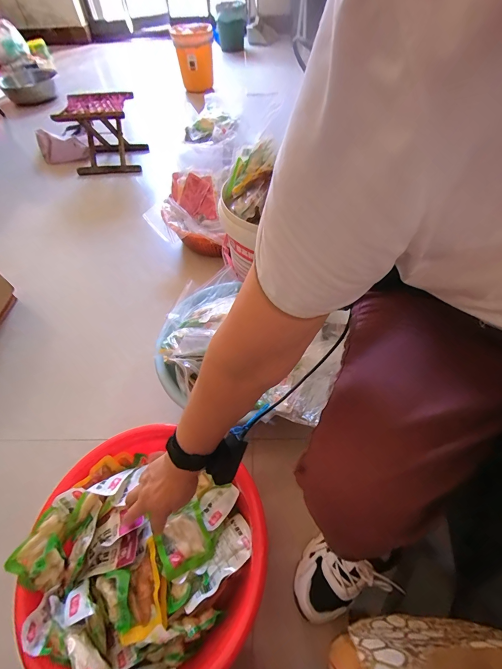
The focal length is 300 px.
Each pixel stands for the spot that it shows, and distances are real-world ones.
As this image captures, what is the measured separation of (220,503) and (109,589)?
0.643 feet

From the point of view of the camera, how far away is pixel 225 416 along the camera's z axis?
0.344m

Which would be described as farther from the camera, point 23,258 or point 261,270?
point 23,258

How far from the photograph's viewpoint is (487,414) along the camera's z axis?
0.262 m

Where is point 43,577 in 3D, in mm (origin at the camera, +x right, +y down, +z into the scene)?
(-302, 354, 440)

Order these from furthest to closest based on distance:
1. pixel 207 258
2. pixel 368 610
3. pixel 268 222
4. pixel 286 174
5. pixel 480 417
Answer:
1. pixel 207 258
2. pixel 368 610
3. pixel 480 417
4. pixel 268 222
5. pixel 286 174

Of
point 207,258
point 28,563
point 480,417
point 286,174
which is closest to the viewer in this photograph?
point 286,174

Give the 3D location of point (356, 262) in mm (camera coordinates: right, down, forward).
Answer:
(62, -43, 178)

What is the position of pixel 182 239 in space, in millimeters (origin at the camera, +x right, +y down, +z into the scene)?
(-210, -291, 928)

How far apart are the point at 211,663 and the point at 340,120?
0.596 meters

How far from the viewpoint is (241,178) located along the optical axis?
674 mm

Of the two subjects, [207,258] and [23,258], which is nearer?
[207,258]

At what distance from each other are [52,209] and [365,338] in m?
1.407

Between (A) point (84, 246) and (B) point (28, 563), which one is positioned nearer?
(B) point (28, 563)

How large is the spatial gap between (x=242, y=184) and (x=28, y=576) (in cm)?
77.9

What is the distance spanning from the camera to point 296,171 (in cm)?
16.6

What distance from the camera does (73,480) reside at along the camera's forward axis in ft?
1.705

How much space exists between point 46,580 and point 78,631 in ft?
0.267

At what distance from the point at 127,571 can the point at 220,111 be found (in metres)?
1.448

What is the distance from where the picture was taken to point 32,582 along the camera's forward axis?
0.430 meters

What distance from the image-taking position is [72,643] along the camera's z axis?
0.405 m

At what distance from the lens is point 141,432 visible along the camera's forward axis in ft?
1.878

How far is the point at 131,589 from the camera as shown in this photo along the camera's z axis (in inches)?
18.01
